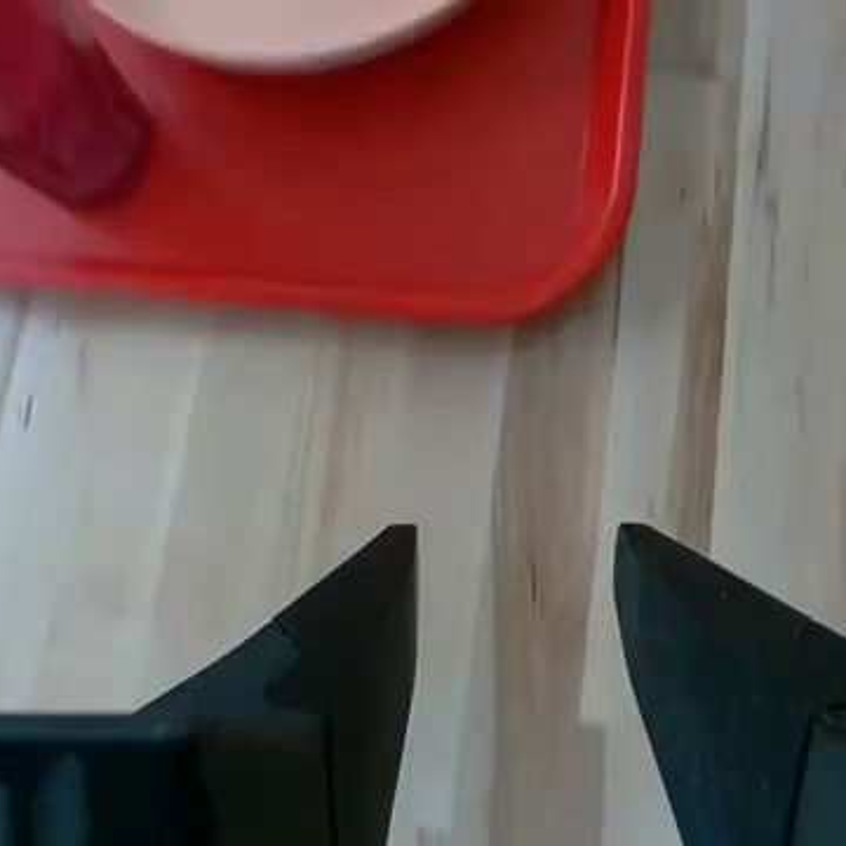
<question>left/right distance from the fingertips to the tray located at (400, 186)
Give it in centimeters.</question>
<answer>left by 3.6</answer>
<question>How far away along the pointing direction is the tray from the gripper fingertips in centimeters? Leave out the unit.</question>
<answer>26.2</answer>
<question>In the wrist cam, what up/down offset separates the end effector's pointing axis from the tray in centimeters?</question>
<answer>up by 4.1</answer>
